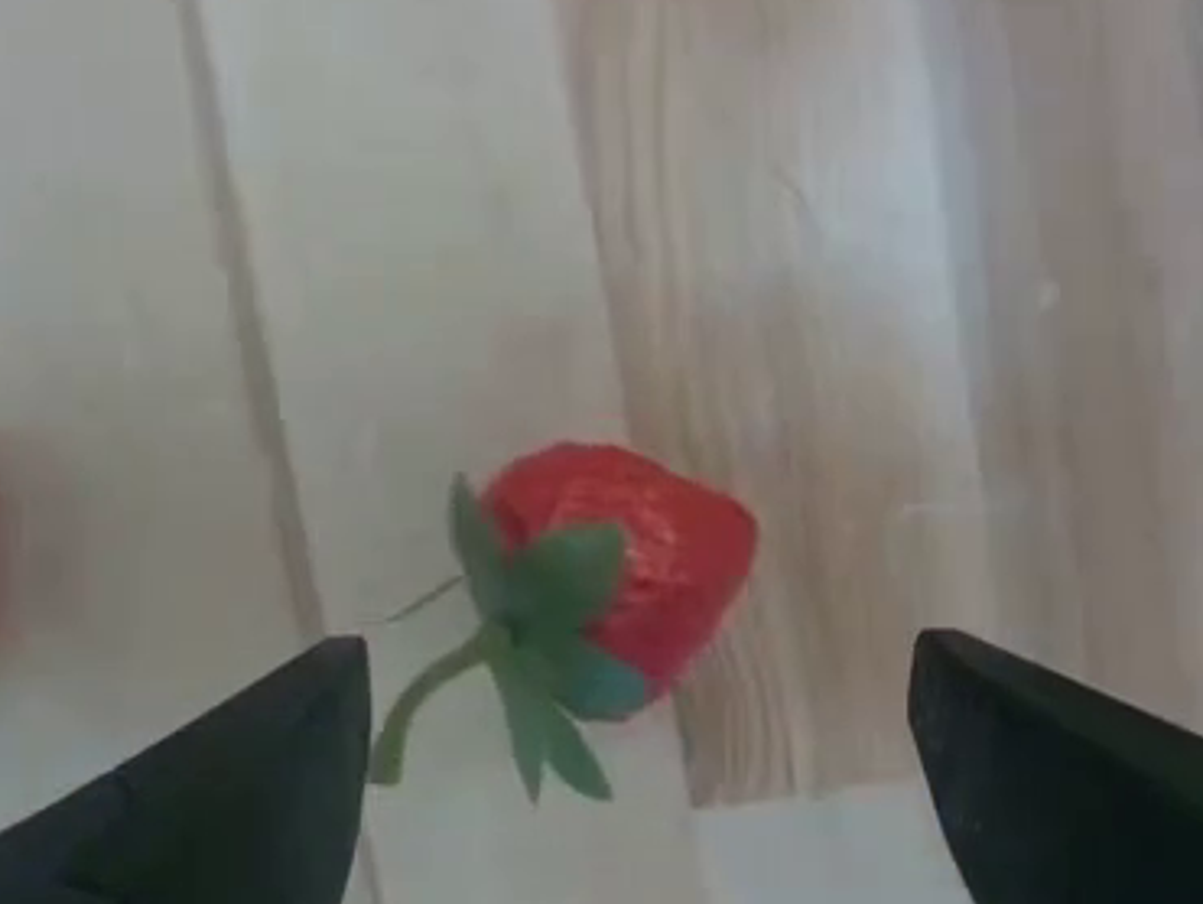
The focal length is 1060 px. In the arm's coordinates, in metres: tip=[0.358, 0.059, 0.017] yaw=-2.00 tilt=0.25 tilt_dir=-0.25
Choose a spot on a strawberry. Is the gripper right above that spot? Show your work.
Strawberry: pixel (599, 580)
Going straight down, the gripper lands at: (644, 658)
Error right in the picture: about -0.005 m
Error up in the picture: about 0.009 m
Picture right, in the arm's axes = (cos(yaw), sin(yaw)) = (cos(-2.00), sin(-2.00)) = (-0.416, -0.909)
Picture up, in the arm's axes = (-sin(yaw), cos(yaw)) = (0.909, -0.416)
Move = error right * picture right + error up * picture up = -0.005 * (-0.416, -0.909) + 0.009 * (0.909, -0.416) = (0.010, 0.001) m
Target = tip + move = (0.358, 0.059) + (0.010, 0.001) = (0.368, 0.060) m
Distance to move = sqrt(0.010^2 + 0.001^2) = 0.010 m
Lined up (within 0.02 m)? 0.010 < 0.02, so yes
